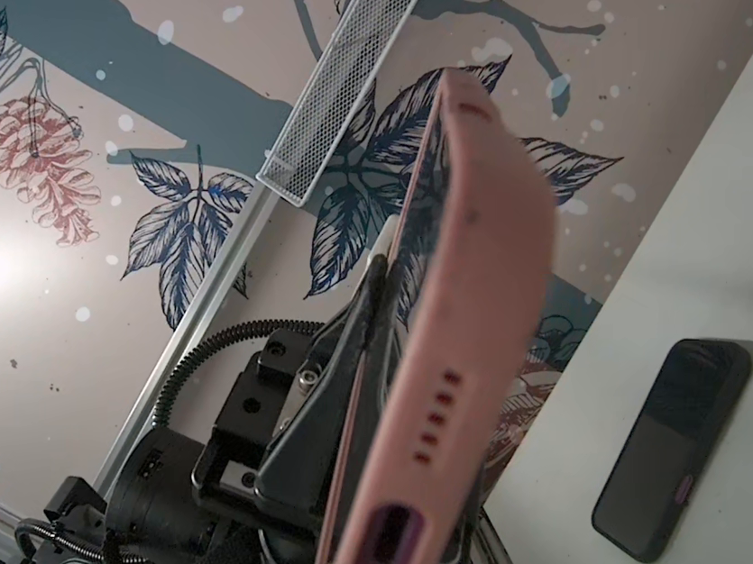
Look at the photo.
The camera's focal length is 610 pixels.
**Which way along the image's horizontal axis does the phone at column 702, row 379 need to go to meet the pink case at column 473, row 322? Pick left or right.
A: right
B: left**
B

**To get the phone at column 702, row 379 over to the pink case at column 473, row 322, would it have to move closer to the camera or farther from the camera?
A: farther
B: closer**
B

